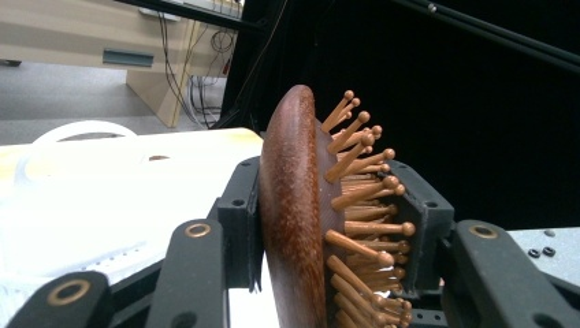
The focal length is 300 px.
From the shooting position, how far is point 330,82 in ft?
4.59

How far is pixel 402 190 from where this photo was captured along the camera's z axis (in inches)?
3.61

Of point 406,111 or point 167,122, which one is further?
point 167,122

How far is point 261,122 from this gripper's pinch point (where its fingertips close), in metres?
1.50

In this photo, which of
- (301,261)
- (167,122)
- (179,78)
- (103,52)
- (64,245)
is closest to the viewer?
(301,261)

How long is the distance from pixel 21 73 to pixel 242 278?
81.64 inches

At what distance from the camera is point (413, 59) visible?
1.11 meters

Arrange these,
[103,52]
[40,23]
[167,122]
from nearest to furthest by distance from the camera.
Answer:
1. [40,23]
2. [103,52]
3. [167,122]

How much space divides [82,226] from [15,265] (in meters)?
0.06

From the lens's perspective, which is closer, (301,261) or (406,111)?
(301,261)

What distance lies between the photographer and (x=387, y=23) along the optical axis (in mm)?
1156

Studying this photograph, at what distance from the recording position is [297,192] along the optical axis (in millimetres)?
75

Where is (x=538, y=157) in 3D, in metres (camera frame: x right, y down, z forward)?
(0.780, -0.021, 0.927)

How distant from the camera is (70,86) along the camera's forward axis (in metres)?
1.61

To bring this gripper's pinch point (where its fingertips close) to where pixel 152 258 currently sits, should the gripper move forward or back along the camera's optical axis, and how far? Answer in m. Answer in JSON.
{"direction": "forward", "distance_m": 0.182}

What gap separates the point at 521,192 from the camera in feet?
3.19

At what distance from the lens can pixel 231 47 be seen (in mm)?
1604

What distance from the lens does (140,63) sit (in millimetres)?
1358

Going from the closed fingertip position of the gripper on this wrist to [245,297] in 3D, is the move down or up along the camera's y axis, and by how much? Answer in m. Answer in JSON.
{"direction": "down", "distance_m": 0.129}

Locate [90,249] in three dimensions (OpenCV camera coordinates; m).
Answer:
(-0.192, 0.082, 0.283)

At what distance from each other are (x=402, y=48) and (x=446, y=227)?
1216 mm

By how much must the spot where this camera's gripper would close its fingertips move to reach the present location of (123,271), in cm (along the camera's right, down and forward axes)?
(-16.4, 9.2, 16.0)

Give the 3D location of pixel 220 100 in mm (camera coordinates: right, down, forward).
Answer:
(-416, -383, 1776)

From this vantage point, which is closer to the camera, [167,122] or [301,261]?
[301,261]

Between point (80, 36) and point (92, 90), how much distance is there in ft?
1.98

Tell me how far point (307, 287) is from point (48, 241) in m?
0.31
